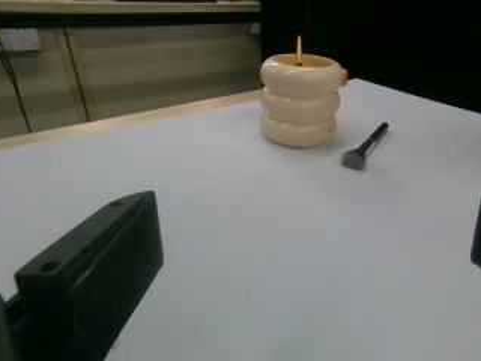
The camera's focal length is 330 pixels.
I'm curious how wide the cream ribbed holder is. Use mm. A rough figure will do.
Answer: 96 millimetres
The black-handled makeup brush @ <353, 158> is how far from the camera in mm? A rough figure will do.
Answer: 373 millimetres
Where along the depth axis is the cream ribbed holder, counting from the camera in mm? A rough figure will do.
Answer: 376 millimetres
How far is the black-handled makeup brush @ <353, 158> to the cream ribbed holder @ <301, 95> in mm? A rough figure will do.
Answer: 94 millimetres
